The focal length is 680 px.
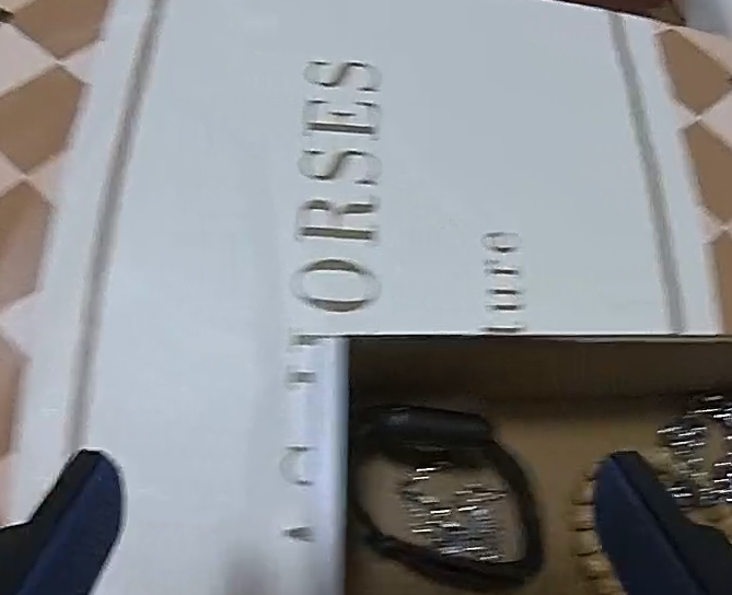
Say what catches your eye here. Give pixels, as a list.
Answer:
- silver chain (715, 447)
- black band (445, 501)

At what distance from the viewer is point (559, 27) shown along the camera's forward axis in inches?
11.84

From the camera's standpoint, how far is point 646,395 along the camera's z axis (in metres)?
0.233

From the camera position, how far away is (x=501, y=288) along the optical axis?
24.9 cm

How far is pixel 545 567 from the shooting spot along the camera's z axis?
0.214 m

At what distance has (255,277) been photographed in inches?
9.43

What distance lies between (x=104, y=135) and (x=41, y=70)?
0.052 m

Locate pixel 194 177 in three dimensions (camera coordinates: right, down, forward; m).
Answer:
(-0.066, -0.046, 0.250)

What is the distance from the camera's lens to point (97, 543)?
0.307 feet

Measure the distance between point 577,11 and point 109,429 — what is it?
287 mm

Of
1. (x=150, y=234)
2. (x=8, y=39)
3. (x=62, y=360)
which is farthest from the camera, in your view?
(x=8, y=39)

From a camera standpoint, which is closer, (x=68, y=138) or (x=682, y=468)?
(x=682, y=468)

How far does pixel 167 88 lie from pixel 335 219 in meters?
0.093

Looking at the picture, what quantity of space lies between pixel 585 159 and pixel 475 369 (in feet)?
0.436

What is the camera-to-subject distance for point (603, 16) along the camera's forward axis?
1.010 feet

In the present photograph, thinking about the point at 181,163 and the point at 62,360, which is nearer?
the point at 62,360

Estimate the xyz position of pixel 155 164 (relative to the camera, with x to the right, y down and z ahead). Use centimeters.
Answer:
(-8.2, -5.2, 25.0)

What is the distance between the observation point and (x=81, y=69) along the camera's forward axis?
0.262m
